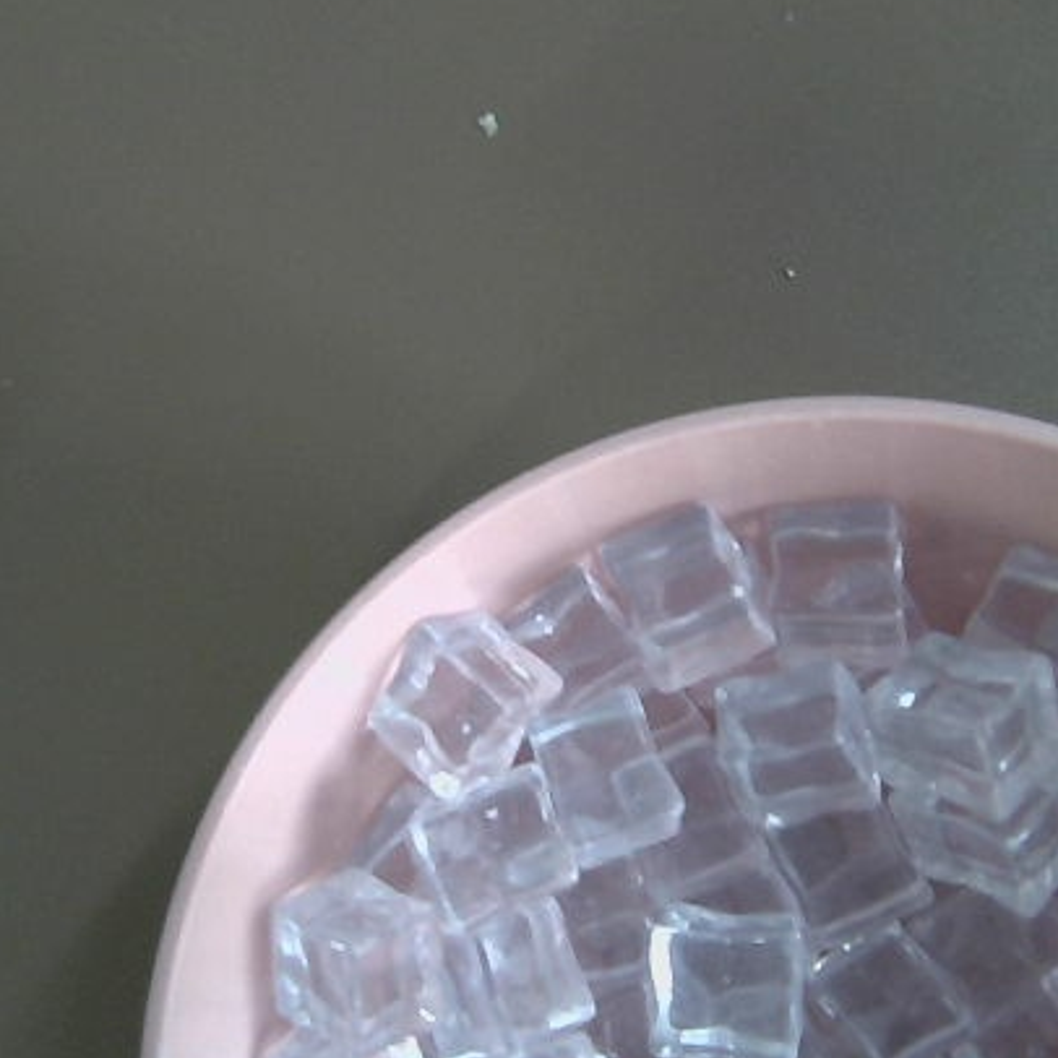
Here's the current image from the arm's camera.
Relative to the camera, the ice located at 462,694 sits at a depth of 20.2 cm.
